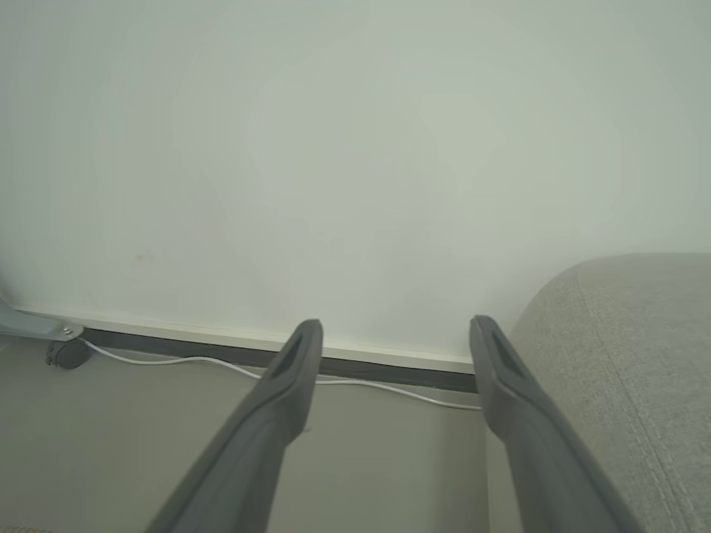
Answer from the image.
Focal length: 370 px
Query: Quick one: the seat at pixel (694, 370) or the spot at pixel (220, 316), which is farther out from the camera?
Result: The spot at pixel (220, 316).
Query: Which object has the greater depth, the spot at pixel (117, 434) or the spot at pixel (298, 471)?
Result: The spot at pixel (117, 434).
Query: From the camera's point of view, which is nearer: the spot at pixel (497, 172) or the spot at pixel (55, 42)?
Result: The spot at pixel (497, 172).
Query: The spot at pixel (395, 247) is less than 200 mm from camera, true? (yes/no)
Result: No.
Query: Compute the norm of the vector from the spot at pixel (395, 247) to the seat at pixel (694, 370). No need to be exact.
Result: 378 mm.
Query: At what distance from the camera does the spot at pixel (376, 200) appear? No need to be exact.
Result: 488 mm.
